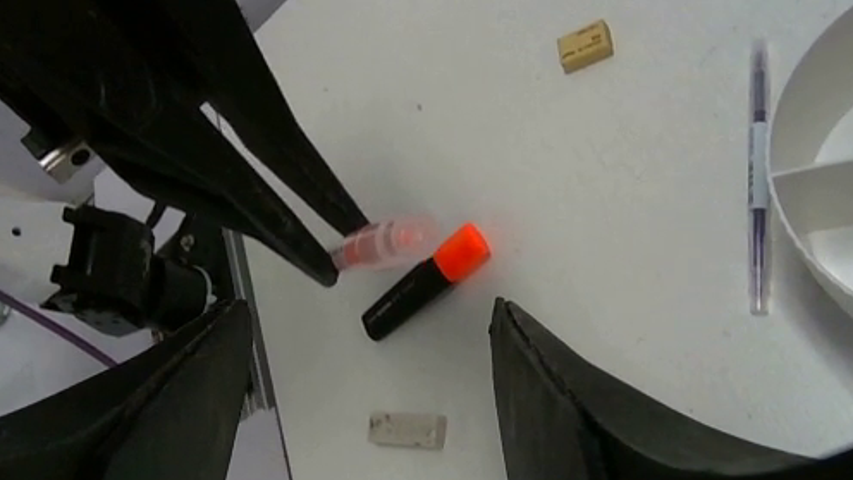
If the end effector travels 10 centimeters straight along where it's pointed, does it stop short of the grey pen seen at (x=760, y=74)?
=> yes
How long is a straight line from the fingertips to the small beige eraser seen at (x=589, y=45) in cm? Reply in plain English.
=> My estimate: 34.1 centimeters.
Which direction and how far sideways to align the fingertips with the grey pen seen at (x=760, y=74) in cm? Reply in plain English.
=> 20.3 centimeters right, roughly.
